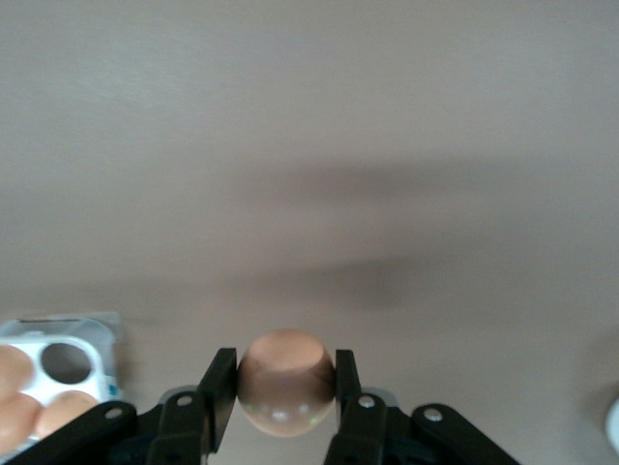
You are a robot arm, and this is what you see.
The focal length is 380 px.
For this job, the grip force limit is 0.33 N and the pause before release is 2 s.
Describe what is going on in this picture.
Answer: A black two-fingered gripper is holding a brown egg over a plain, pale surface. At the lower left is a light-coloured holder with more brown eggs and an empty hollow. Part of a white object shows at the right edge.
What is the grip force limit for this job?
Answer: 0.33 N
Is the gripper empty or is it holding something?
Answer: It is holding an egg.
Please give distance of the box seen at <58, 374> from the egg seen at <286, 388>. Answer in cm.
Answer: 26.6
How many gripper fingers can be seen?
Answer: Two
